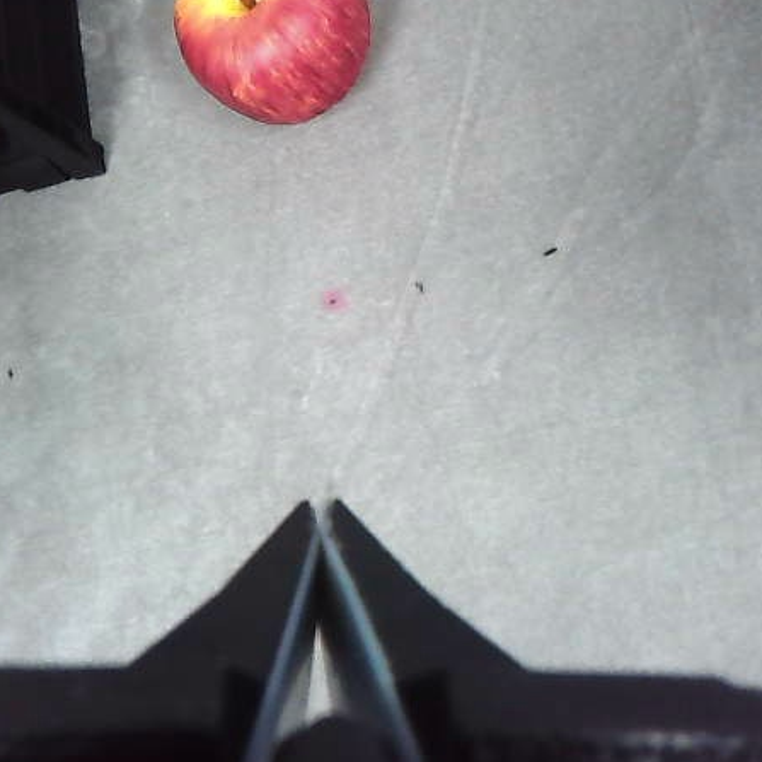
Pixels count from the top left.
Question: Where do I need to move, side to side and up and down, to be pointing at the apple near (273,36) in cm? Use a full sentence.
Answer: Pointing the fingers straight at the apple near (273,36) calls for a shift of 1.7 cm to the left and 8.4 cm up.

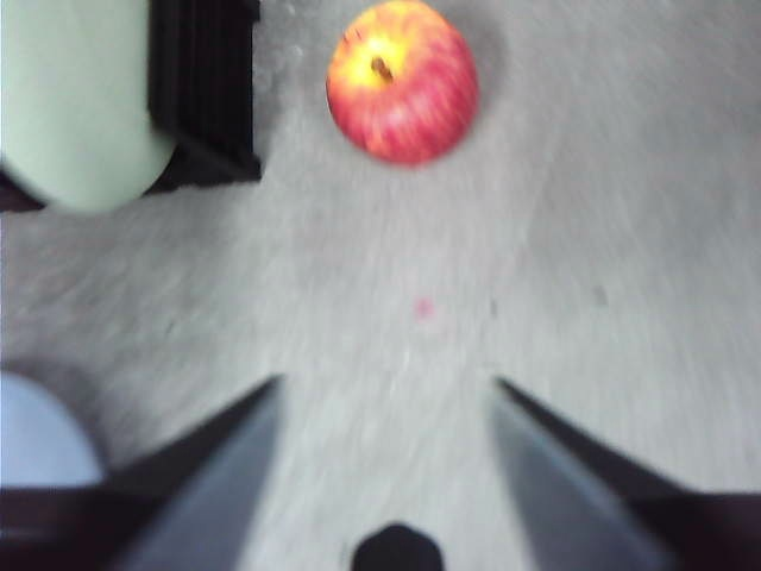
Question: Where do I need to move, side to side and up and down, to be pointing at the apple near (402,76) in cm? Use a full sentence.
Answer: Pointing the fingers straight at the apple near (402,76) calls for a shift of 0.6 cm to the right and 7.2 cm up.

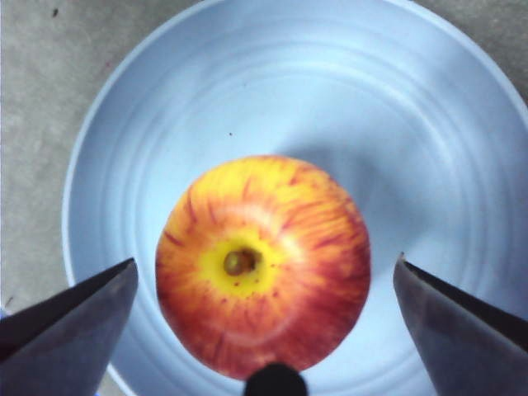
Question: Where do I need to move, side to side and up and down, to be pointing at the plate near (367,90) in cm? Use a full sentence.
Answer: Pointing the fingers straight at the plate near (367,90) calls for a shift of 4.0 cm to the right and 5.8 cm up.

